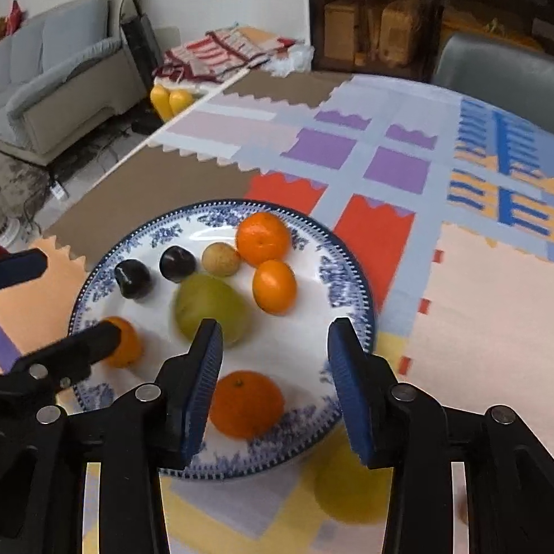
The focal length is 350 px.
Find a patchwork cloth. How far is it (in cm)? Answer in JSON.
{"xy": [531, 273], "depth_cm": 23.4}
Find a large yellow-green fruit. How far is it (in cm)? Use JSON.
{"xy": [203, 295], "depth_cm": 19.2}
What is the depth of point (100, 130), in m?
1.931
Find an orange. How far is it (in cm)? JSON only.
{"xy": [249, 404], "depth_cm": 16.0}
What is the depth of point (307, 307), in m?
0.230
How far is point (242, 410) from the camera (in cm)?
15.8
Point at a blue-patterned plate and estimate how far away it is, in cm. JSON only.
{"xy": [286, 348], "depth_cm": 21.2}
